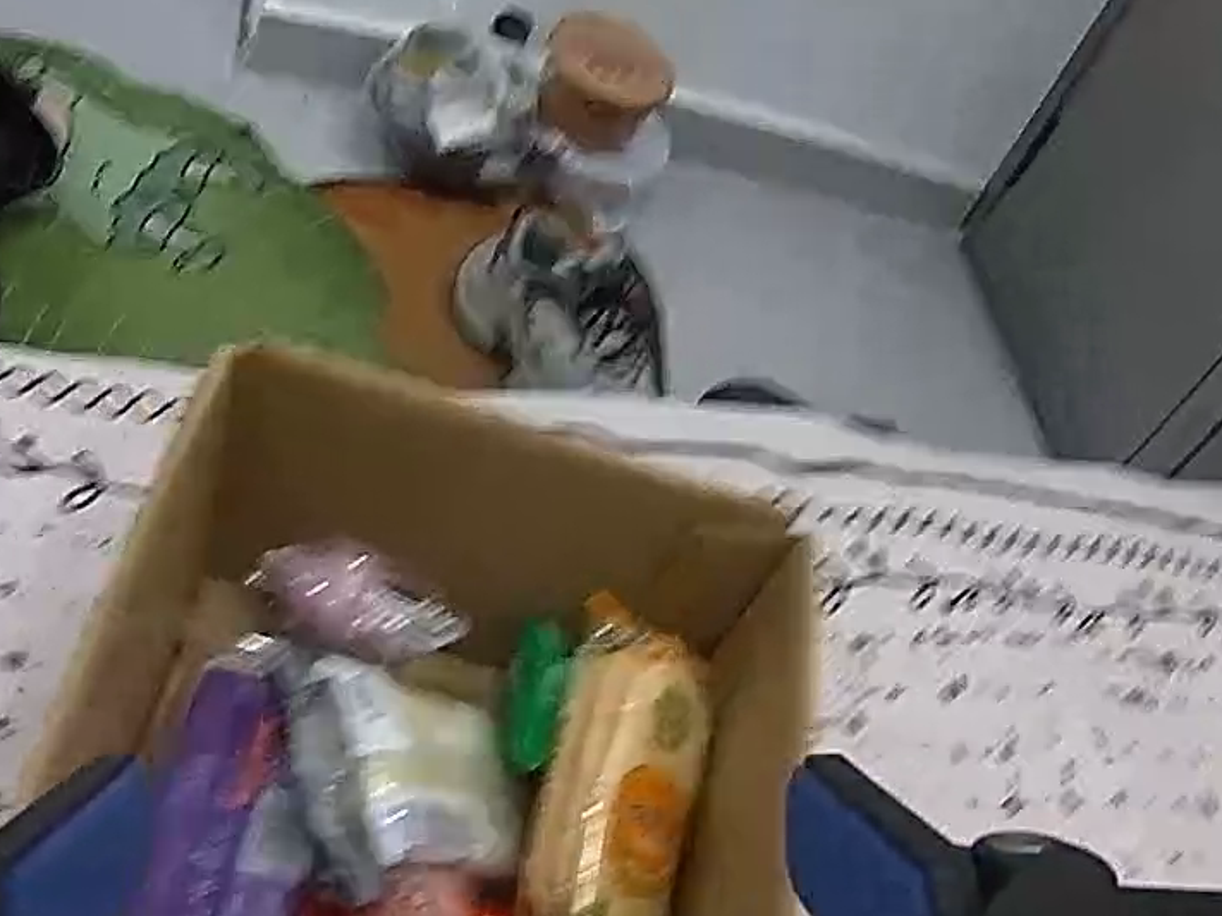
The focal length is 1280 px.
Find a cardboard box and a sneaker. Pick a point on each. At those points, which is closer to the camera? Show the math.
Cardboard box: at (296, 445), depth: about 32.2 cm
Sneaker: at (554, 298), depth: about 105.5 cm
Compare the depths: 32.2 < 105.5
Answer: cardboard box
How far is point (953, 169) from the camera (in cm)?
149.9
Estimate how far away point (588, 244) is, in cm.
108.8
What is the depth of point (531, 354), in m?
1.07
